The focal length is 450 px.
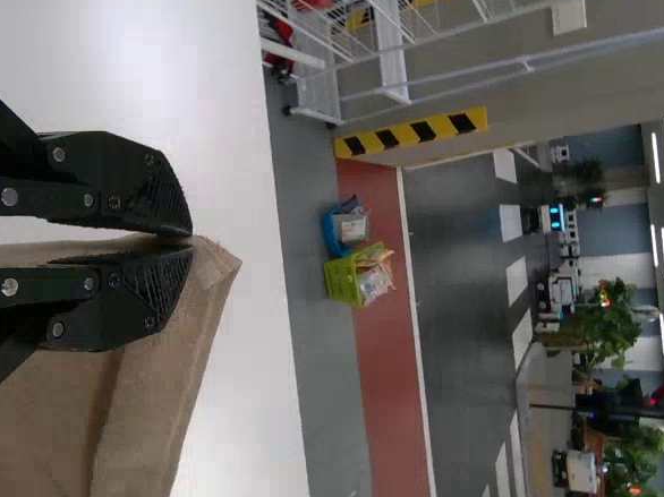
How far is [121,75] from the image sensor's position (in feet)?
1.41

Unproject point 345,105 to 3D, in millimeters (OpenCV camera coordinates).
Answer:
(68, -742, 2295)

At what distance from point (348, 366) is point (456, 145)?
4.358 feet

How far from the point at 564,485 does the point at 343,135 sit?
8.23m

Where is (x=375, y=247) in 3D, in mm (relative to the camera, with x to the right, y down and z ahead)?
(219, -6, 2232)

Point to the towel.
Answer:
(149, 426)

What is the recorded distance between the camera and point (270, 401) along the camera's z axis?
22.40 inches

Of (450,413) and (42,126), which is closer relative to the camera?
(42,126)

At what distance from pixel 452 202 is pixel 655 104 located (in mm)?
2340

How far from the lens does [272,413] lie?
1.874 feet

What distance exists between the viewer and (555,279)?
28.426ft

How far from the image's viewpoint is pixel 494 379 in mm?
5133

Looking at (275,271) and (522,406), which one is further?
(522,406)

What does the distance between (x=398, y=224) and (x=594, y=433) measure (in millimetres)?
11322

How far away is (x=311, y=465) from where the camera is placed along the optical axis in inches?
77.83

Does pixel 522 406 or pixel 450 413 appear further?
pixel 522 406

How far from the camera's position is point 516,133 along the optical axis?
2220 millimetres

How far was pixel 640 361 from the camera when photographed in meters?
11.88
